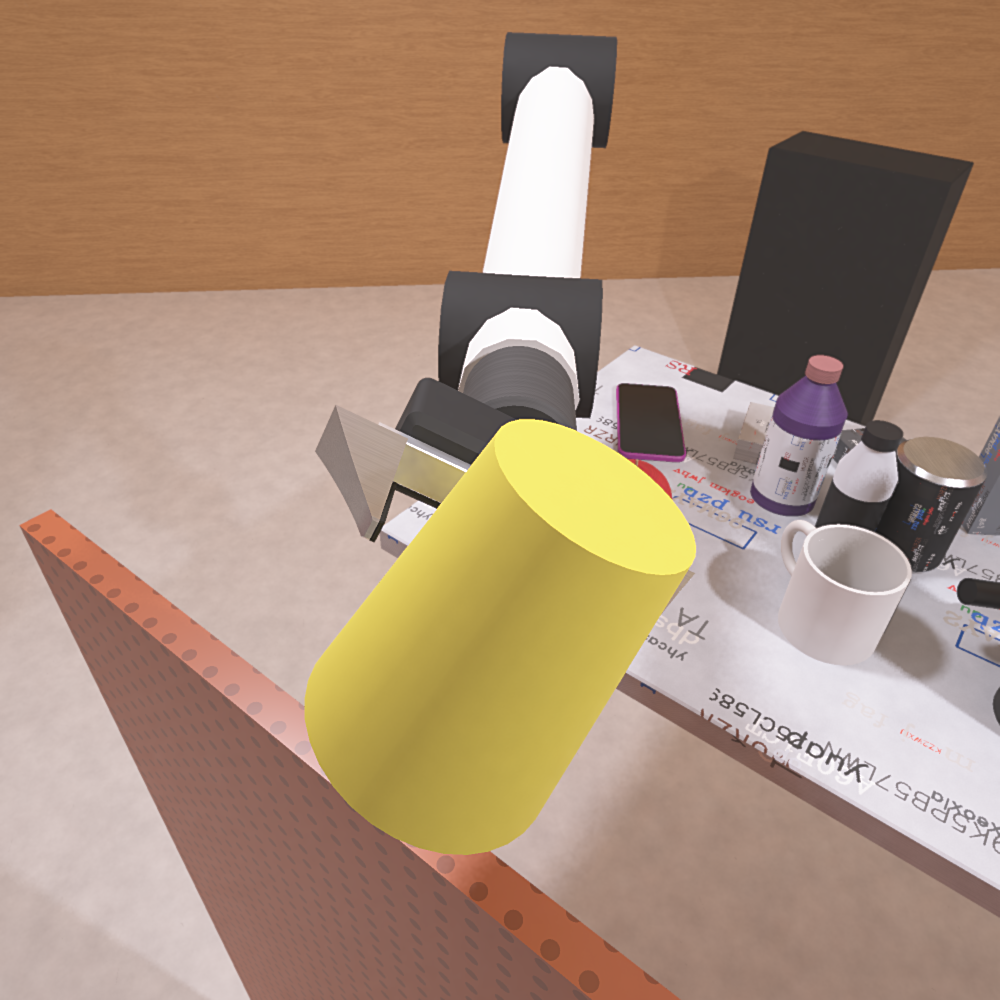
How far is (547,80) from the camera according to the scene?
0.563 meters

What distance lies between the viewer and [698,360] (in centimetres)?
285.2

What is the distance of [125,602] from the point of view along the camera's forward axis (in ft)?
1.385

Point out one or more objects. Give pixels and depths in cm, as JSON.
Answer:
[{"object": "can", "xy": [930, 498], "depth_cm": 66.9}, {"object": "mug", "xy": [835, 608], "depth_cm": 60.3}]

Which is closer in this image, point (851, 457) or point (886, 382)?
point (851, 457)

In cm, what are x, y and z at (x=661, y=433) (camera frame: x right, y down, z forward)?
(18.6, -7.6, 88.3)

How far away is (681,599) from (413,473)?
1.520ft

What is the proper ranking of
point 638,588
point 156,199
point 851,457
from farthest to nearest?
point 156,199
point 851,457
point 638,588

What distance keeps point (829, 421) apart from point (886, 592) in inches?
7.63

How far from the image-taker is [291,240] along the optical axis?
3.124 m

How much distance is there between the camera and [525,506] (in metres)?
0.188

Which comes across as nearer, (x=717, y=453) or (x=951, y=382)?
(x=717, y=453)

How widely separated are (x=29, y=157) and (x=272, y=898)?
315.0 cm

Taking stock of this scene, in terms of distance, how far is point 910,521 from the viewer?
0.691 metres

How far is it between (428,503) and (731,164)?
3.324m

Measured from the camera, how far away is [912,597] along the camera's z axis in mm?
700

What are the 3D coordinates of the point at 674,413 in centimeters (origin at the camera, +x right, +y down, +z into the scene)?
(20.8, -10.3, 91.7)

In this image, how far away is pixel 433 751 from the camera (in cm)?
21.2
